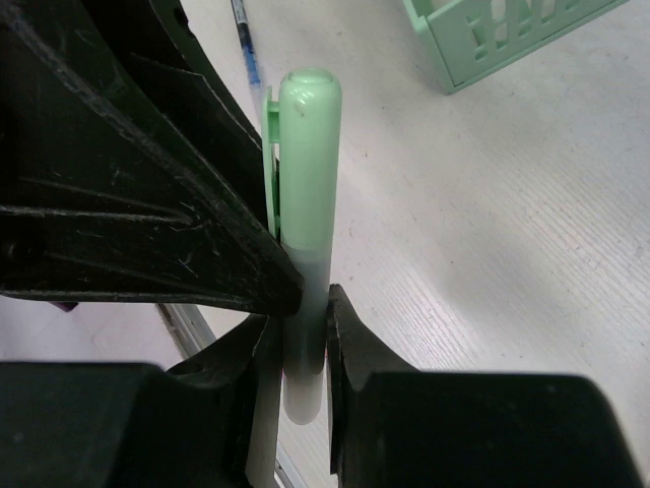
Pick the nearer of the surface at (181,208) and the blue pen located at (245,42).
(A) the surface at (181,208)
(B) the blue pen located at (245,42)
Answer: (A) the surface at (181,208)
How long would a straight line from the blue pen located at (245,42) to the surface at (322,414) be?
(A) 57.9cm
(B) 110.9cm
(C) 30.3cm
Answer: (C) 30.3cm
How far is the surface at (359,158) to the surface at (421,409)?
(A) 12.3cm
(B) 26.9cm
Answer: (B) 26.9cm
